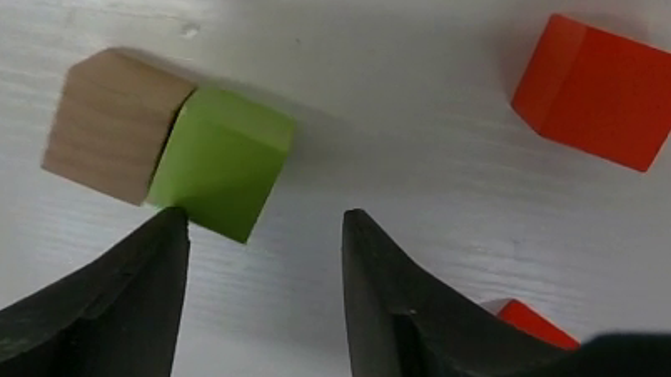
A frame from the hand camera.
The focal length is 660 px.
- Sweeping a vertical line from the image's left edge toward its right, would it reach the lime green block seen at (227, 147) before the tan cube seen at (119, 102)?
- No
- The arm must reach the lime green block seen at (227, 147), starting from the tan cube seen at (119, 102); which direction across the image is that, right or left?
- Right
